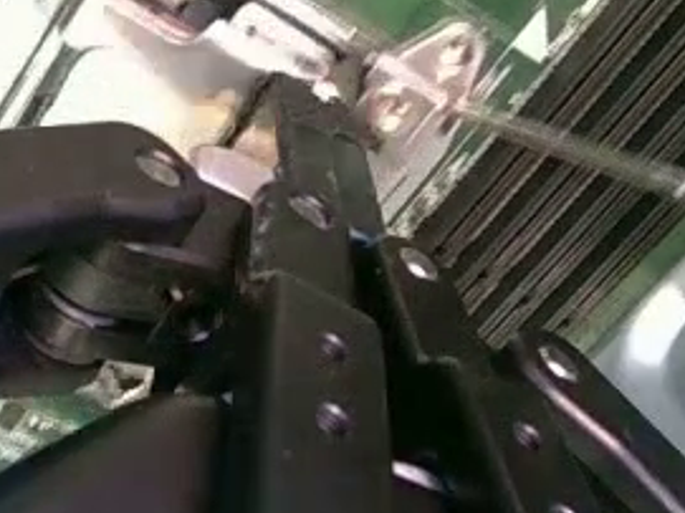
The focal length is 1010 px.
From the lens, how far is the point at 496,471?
0.090 metres

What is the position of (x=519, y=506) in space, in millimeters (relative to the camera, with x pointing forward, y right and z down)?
(86, 14, 21)

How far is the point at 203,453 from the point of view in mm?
80

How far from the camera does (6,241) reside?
8.9cm

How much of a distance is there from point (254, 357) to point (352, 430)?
0.42 inches

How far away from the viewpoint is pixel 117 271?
0.104m

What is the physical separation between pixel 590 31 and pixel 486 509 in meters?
0.100

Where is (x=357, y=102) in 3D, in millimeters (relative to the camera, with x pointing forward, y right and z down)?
(161, 2, -25)

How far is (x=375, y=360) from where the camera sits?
95mm

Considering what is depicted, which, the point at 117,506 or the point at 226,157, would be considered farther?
the point at 226,157

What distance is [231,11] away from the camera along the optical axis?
0.150 m

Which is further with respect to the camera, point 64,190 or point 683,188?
point 683,188

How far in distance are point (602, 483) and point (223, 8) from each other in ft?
0.282

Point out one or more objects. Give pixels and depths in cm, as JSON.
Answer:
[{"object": "lever", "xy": [615, 162], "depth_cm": 17.9}]

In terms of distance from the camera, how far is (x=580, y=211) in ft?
0.600

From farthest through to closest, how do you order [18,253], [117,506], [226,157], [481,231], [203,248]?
[481,231], [226,157], [203,248], [18,253], [117,506]

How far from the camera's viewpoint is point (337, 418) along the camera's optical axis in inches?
3.32

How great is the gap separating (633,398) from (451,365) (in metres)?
0.099
